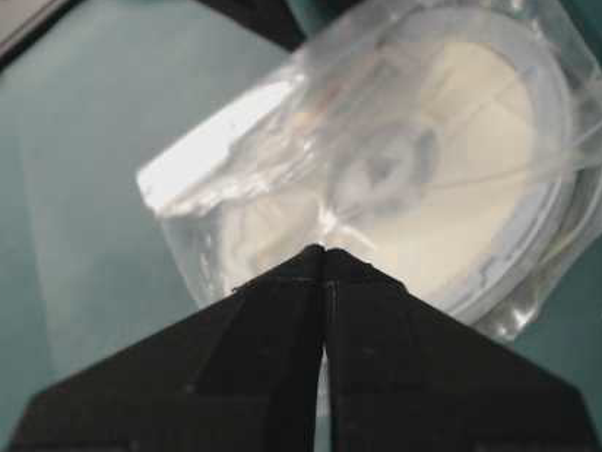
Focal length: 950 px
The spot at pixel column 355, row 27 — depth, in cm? 47.9 cm or so.
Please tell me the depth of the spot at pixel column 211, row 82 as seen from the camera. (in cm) I'd say 54.0 cm.
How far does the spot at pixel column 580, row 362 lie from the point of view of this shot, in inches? I'd estimate 12.9 in.
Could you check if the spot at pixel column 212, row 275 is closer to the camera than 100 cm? Yes
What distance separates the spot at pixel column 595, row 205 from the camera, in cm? The spot at pixel column 595, row 205 sits about 35.3 cm away.
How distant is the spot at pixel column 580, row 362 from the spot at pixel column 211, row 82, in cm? Approximately 28.9 cm.
